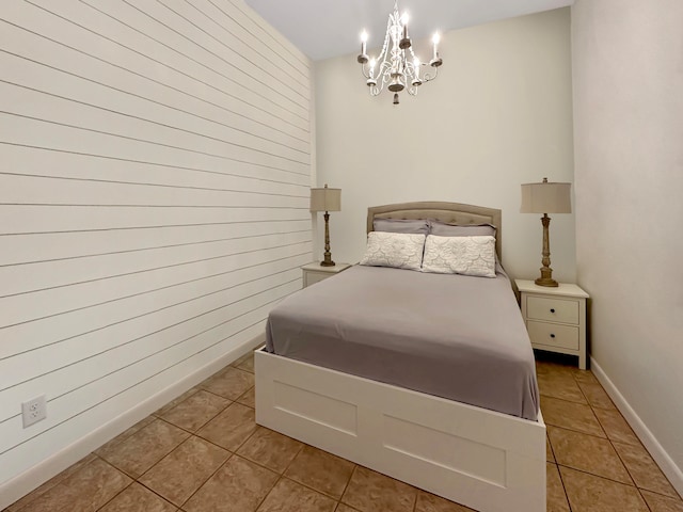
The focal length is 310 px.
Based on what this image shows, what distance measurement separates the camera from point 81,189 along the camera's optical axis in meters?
1.52

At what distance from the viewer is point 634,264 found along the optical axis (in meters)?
1.69

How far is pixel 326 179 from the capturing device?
369 centimetres

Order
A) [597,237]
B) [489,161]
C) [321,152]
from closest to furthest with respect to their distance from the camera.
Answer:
[597,237] → [489,161] → [321,152]

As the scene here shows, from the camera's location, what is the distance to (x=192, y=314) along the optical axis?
7.21ft

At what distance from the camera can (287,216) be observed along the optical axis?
3238 millimetres

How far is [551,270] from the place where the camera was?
2559mm

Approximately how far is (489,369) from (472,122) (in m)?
2.61

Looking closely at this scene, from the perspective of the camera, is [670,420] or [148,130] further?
[148,130]

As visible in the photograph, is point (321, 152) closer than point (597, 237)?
No

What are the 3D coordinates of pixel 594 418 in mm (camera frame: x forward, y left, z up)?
(1789, -1480, -950)

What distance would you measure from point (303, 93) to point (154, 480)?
11.6ft

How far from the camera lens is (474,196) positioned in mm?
3037

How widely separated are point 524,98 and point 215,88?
2.69m

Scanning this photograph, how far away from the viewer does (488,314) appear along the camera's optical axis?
61.1 inches

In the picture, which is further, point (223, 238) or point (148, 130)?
point (223, 238)

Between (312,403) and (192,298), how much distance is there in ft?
3.88

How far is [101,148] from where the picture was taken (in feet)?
5.25

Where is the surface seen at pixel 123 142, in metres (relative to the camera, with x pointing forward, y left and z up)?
(1.70, 1.21, 0.63)

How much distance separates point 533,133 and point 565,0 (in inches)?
41.5

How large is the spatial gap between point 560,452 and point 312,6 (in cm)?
359

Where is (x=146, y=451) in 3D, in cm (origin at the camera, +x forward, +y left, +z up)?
(159, 101, -102)

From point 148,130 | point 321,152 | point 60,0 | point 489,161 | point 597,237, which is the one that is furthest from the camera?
point 321,152
